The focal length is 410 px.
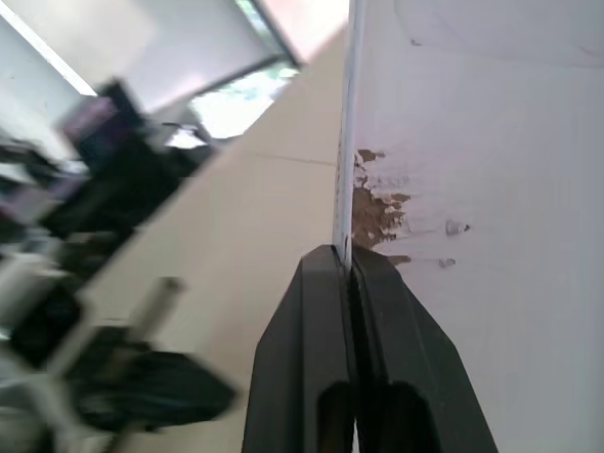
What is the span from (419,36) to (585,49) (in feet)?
0.193

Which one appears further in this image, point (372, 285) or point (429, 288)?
point (429, 288)

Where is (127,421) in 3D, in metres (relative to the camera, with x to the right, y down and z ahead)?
(-0.093, 0.104, 0.213)

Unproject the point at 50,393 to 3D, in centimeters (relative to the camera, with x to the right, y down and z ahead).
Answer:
(-13.3, 8.8, 21.2)

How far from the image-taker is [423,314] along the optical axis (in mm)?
69

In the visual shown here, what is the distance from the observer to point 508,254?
121mm

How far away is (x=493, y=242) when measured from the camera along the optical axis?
0.397 feet

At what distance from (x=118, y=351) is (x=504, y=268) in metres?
0.193

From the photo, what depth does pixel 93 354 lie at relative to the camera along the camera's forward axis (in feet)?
0.696

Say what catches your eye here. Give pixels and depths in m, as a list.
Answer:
- lid (492, 246): 0.121 m

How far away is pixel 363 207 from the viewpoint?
11.5 cm

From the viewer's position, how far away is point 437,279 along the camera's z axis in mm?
118

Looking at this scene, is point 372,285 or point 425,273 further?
point 425,273

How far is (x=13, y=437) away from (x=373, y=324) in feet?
0.955

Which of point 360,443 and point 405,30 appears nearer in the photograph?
point 360,443

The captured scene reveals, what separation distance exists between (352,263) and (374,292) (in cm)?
1.0

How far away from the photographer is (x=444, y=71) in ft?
0.411

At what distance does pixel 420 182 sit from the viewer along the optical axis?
0.120 meters
